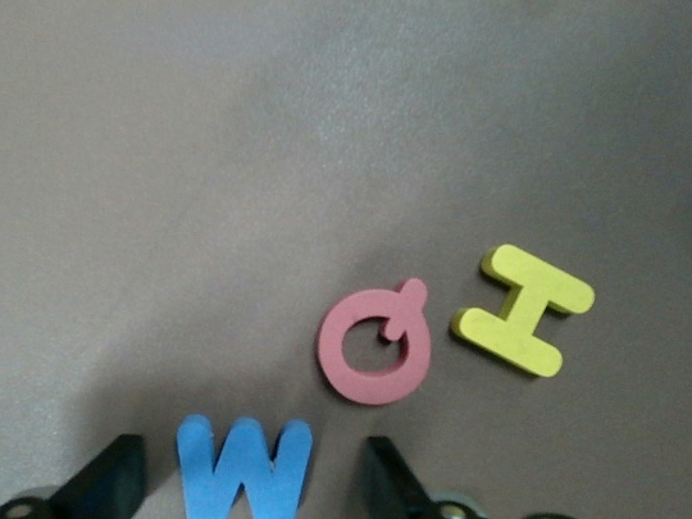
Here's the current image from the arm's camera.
From the pink q-like letter at pixel (400, 308), how far is the yellow h-like letter at pixel (542, 286)?
[1] 20 mm [2] 41 mm
Answer: [2] 41 mm
Does the pink q-like letter at pixel (400, 308) measure less than 21 mm from side to side?
[1] No [2] Yes
Answer: [1] No
